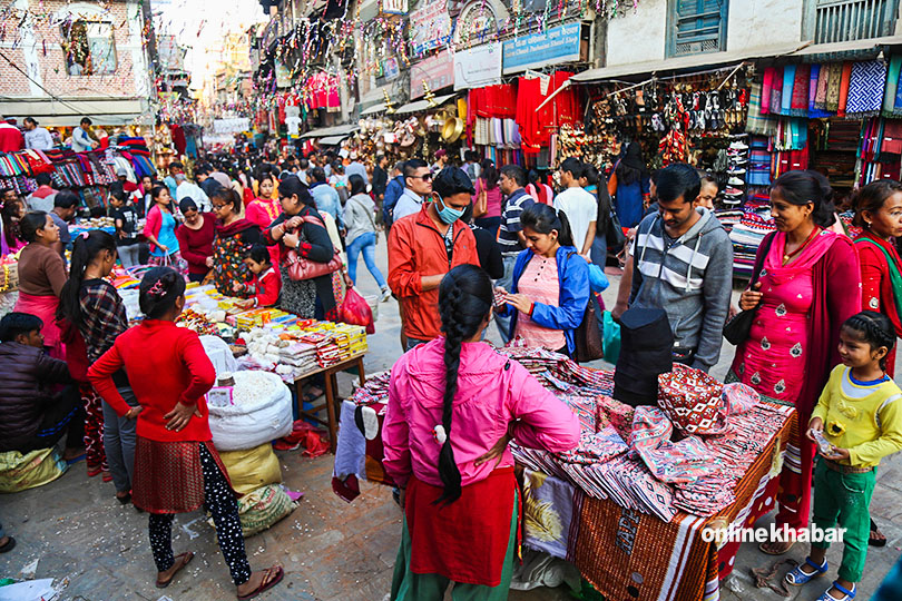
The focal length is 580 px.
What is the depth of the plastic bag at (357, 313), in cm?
466.0
